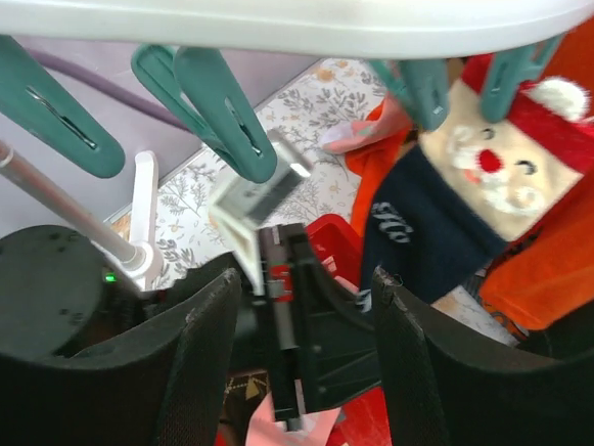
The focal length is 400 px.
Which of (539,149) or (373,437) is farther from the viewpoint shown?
(373,437)

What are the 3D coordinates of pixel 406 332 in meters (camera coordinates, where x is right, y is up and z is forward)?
(0.027, -0.027, 0.097)

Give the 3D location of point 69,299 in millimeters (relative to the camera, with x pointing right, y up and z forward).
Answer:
(-84, -28, 149)

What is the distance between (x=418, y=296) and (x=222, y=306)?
0.139 metres

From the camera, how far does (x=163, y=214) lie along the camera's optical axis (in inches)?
24.01

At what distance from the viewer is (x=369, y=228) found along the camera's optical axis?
23.6cm

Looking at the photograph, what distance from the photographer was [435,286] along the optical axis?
0.722ft

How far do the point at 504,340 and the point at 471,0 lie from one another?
1.484ft

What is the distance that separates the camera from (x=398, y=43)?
3.75 inches

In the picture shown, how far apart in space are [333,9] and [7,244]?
153 mm

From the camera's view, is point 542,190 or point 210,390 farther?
point 542,190

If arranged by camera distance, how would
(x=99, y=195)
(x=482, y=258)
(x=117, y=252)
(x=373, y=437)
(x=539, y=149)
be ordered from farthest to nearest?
(x=99, y=195) → (x=117, y=252) → (x=373, y=437) → (x=482, y=258) → (x=539, y=149)

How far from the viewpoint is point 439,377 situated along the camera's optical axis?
7.3 centimetres

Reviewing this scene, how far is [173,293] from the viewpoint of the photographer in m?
0.219

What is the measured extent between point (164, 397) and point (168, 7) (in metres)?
0.078

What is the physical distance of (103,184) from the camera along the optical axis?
0.633m

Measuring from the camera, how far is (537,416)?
4.7cm

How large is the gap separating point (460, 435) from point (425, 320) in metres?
0.033

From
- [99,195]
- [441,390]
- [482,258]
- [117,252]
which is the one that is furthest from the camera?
[99,195]

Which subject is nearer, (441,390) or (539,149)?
(441,390)

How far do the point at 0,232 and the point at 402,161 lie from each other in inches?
23.92

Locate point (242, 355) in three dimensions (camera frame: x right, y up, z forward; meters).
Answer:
(-0.029, -0.070, 0.213)

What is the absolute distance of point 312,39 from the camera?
9.3 centimetres
